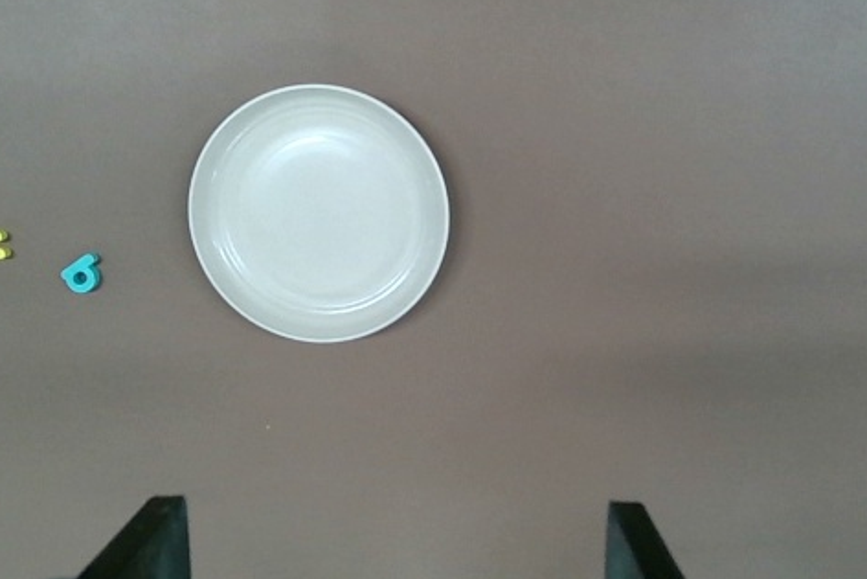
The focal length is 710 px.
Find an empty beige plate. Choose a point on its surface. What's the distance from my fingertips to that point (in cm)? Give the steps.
Where the fingertips would meet: at (404, 517), depth ≈ 16.4 cm
Empty beige plate: at (318, 212), depth ≈ 55.9 cm
Forward = object depth − fingertip depth = 55.9 − 16.4 = 39.5 cm
Right of the fingertips ≈ -9.3 cm
Down from the fingertips ≈ -9.6 cm
Straight-line distance = √(forward² + right² + down²) = √(39.5² + (-9.3)² + (-9.6)²) = 41.7 cm
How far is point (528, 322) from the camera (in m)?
0.580
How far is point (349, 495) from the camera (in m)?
0.617
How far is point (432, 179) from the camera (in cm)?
53.7
